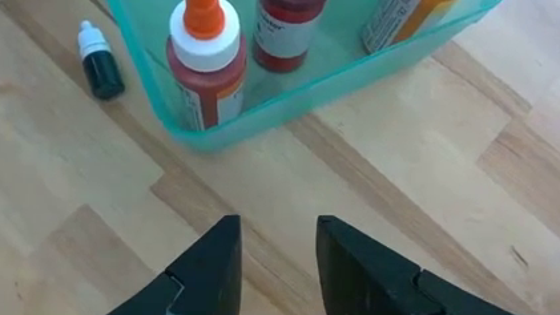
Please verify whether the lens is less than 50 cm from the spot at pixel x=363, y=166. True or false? true
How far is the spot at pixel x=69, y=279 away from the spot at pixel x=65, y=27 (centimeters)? Close to 15.3 cm.
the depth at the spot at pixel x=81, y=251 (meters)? Close to 0.229 m.
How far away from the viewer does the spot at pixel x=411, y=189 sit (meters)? 0.260 m or so.
